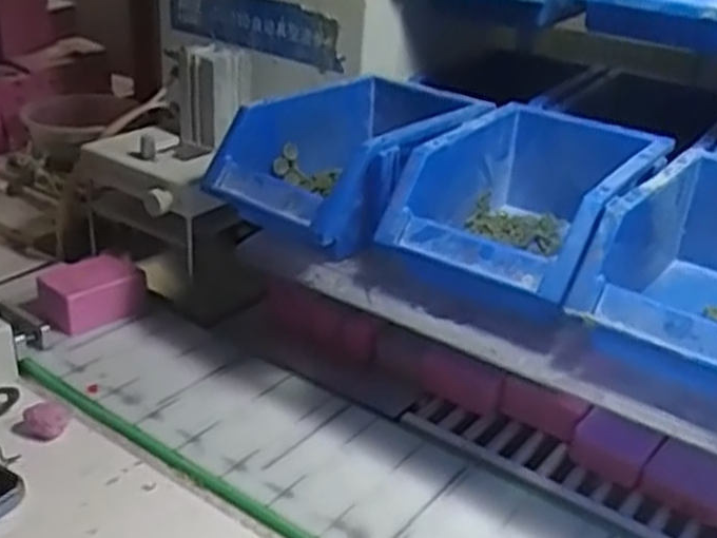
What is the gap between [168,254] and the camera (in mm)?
771

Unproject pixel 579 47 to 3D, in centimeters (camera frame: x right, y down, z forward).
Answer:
(21.9, -21.9, 83.3)

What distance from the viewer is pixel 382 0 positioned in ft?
2.123

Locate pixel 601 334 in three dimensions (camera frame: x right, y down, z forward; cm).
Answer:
(13.0, 3.5, 45.2)

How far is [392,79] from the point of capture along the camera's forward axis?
2.240 ft

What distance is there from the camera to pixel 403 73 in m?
0.689

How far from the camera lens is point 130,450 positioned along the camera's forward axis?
533mm

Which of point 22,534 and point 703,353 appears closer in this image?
point 703,353

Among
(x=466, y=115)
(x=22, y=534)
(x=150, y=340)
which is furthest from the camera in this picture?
(x=150, y=340)

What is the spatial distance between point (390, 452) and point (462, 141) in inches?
8.11

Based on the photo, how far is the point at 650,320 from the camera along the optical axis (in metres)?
0.430

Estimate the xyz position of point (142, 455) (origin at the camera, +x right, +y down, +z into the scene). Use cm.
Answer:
(-13.5, 11.7, 53.2)

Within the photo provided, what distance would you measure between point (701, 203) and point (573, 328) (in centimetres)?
14.1

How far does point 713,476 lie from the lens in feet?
1.685

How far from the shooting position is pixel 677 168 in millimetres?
520

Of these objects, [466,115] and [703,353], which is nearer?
[703,353]

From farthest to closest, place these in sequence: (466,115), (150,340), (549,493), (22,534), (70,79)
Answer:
(70,79) > (150,340) > (466,115) > (549,493) > (22,534)

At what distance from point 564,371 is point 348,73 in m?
0.333

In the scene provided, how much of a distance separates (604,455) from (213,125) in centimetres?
40.2

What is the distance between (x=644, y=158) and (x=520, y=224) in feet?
0.356

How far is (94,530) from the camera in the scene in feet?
1.568

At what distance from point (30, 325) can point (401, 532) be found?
12.14 inches

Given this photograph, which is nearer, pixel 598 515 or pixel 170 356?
pixel 598 515
